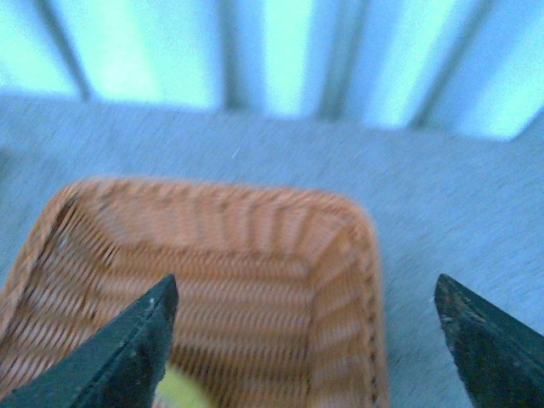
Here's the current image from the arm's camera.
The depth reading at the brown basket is 27.0 centimeters.
